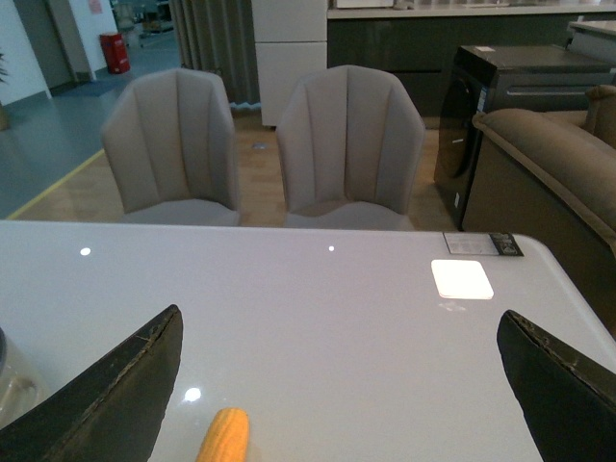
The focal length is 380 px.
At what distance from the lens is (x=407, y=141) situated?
112.5cm

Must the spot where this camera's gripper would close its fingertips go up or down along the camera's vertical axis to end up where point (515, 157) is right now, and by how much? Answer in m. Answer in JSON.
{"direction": "up", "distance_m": 0.304}

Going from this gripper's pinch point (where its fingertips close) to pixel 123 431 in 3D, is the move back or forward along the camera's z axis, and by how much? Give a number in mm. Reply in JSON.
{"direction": "back", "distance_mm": 26}

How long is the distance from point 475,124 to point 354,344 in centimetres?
148.8

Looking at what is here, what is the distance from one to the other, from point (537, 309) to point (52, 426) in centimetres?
68.2

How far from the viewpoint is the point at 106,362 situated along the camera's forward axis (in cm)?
7.6

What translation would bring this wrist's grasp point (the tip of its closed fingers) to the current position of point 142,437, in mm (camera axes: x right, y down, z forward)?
(-43, 20, -20)

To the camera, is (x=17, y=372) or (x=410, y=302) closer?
(x=17, y=372)

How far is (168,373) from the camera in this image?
9.0cm

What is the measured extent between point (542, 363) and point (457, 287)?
0.603 metres

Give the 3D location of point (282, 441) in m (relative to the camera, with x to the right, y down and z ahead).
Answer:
(-0.029, 0.226, 0.419)

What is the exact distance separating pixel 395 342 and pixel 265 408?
20.6 centimetres

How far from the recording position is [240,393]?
0.473 meters

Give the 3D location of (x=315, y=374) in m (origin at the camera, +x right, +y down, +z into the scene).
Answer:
(0.009, 0.182, 0.501)

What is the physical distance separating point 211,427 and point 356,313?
11.17 inches

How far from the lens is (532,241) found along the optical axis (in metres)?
0.767

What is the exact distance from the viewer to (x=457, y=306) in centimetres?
61.0

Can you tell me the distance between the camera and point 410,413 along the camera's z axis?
45.4cm

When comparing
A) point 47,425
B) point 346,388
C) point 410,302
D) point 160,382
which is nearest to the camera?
point 47,425

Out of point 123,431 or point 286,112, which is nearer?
point 123,431

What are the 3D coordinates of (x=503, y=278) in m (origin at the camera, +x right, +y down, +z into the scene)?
(0.342, 0.075, 0.668)

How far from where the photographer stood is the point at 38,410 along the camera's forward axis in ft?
0.211

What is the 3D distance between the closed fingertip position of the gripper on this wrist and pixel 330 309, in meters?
0.516

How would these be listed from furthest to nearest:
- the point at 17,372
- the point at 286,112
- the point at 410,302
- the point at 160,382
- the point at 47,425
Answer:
the point at 286,112 > the point at 410,302 > the point at 17,372 > the point at 160,382 > the point at 47,425

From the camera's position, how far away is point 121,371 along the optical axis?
0.074 metres

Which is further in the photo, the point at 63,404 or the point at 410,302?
the point at 410,302

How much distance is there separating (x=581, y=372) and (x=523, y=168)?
149.6cm
